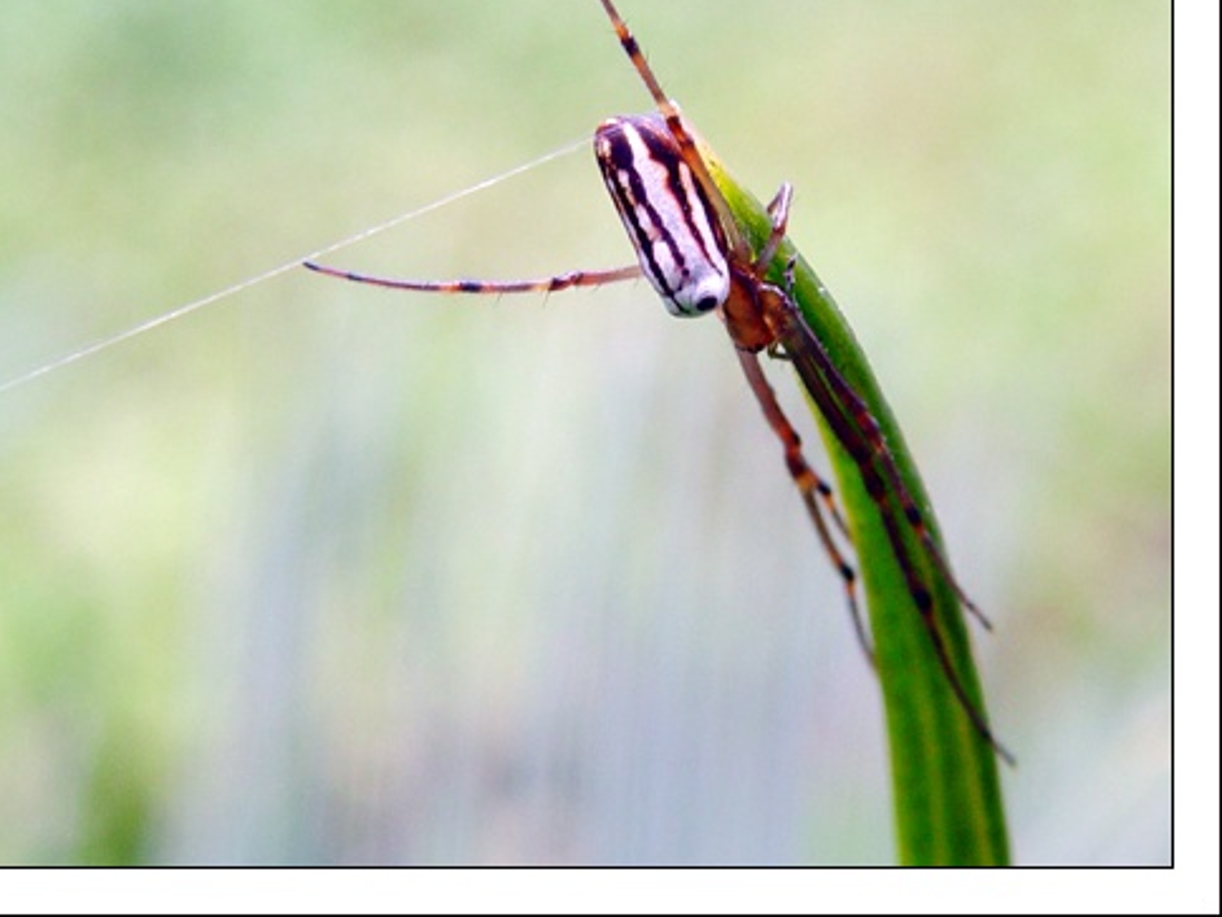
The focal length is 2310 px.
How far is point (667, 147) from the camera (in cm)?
8.9
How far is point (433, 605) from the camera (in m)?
0.109
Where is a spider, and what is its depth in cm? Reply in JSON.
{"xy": [753, 322], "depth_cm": 9.5}
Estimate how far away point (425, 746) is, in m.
0.107
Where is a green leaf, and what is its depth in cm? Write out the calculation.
Position in the image: (897, 627)
Opposite edges: (710, 157), (973, 860)
Apparent size = √((973 − 710)² + (860 − 157)²) = 751 px
Actual size ≈ 2.5 cm
Depth = focal length × actual size ÷ apparent size = 2310 × 2.5 ÷ 751 = 7.7 cm
